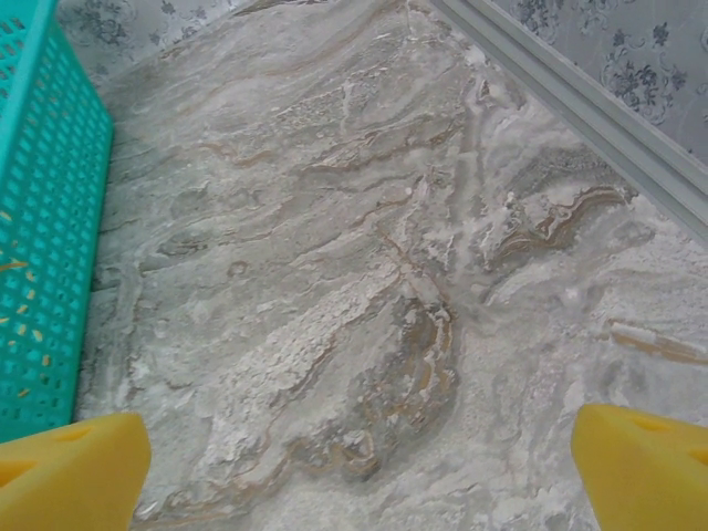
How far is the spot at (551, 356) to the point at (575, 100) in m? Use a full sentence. A string stretched from the spot at (551, 356) to the point at (575, 100) would measure 0.191 metres.
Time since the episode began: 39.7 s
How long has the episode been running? 39.7 s
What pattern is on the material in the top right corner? It has a grey floral pattern.
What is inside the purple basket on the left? The basket on the left is teal rather than purple, and only bits of something yellowish show through its holes.
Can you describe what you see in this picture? I see a grey, marbled surface with brown veins, a teal perforated plastic basket on the left, a pale strip along the upper right with floral-patterned material beyond it, and my two yellow gripper fingers at the bottom.
